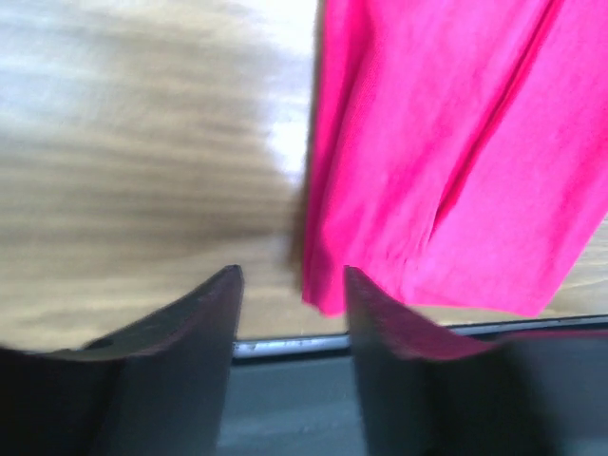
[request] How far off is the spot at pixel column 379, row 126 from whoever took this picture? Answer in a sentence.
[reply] The camera sees the spot at pixel column 379, row 126 at a depth of 15.4 cm.
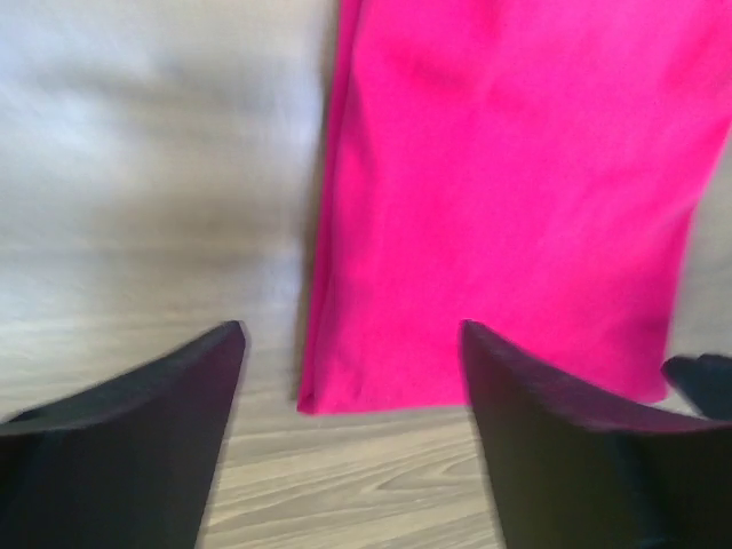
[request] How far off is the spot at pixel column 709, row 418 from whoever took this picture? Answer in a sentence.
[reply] The camera sees the spot at pixel column 709, row 418 at a depth of 21.3 cm.
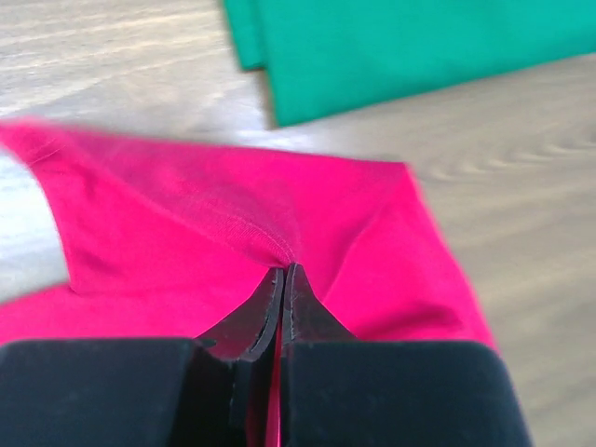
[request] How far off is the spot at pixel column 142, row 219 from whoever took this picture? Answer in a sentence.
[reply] The camera sees the spot at pixel column 142, row 219 at a depth of 20.9 cm.
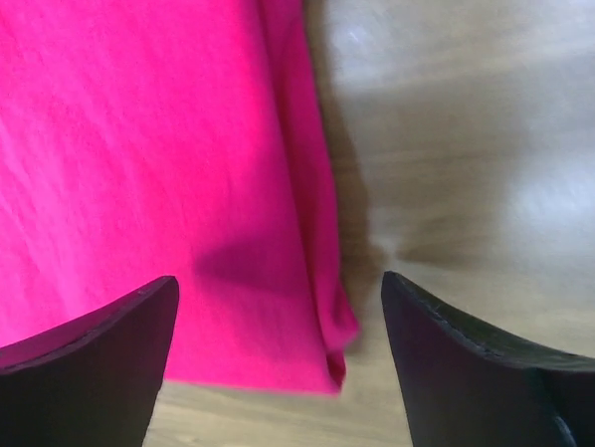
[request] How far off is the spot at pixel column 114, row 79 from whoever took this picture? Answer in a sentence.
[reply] The camera sees the spot at pixel column 114, row 79 at a depth of 15.8 cm.
